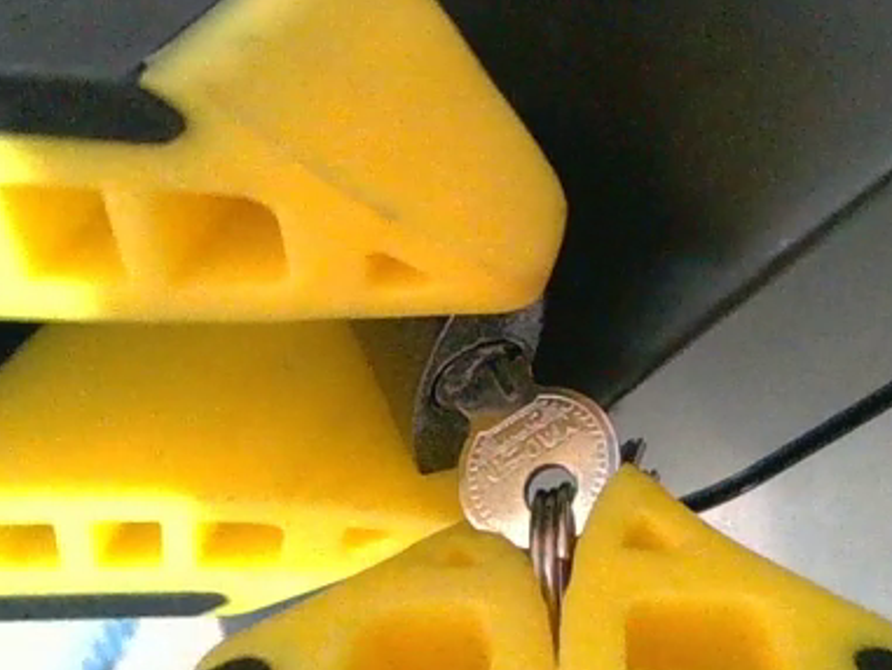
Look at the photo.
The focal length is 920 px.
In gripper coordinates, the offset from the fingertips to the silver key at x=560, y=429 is 0.000 m right, 0.009 m up and 0.008 m forward.
